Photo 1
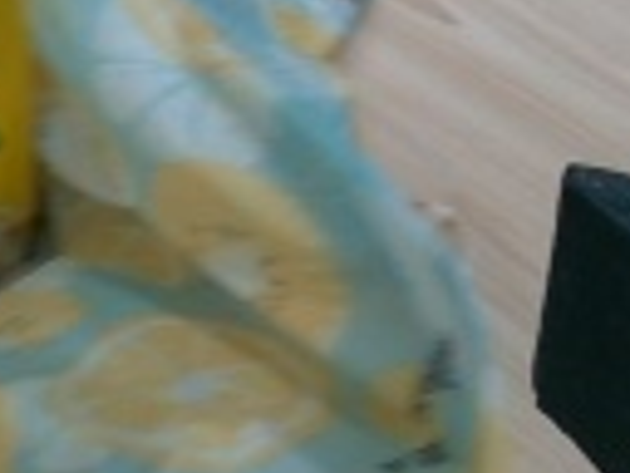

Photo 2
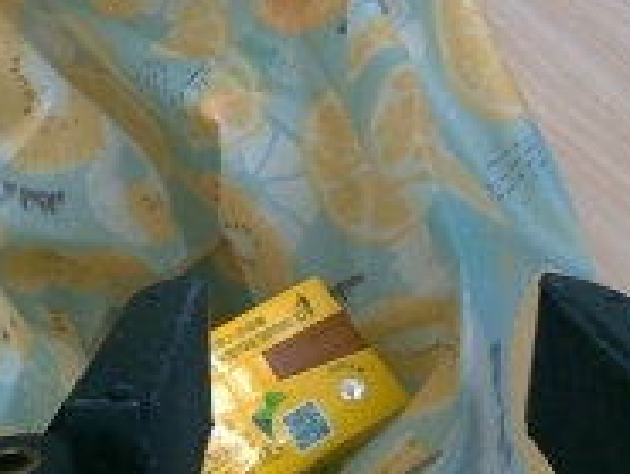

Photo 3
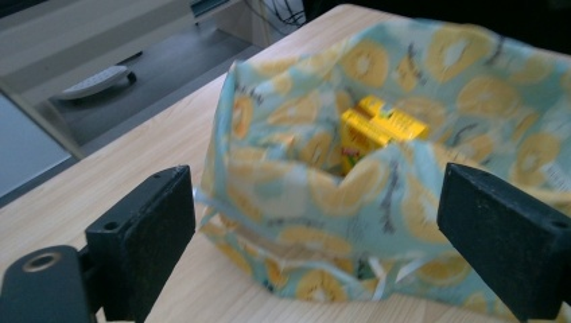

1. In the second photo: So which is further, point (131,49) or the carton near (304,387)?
Point (131,49)
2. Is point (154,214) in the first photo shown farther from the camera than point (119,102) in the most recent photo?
No
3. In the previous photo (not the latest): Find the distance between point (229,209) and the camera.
Approx. 21.4 cm
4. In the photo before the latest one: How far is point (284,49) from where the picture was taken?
Approx. 22.6 cm
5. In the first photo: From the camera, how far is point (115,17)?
Approx. 19.5 cm
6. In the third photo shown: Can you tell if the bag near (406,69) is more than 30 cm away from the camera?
No
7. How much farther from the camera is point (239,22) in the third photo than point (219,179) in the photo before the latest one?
162.7 cm
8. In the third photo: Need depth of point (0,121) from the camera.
Approx. 109.3 cm
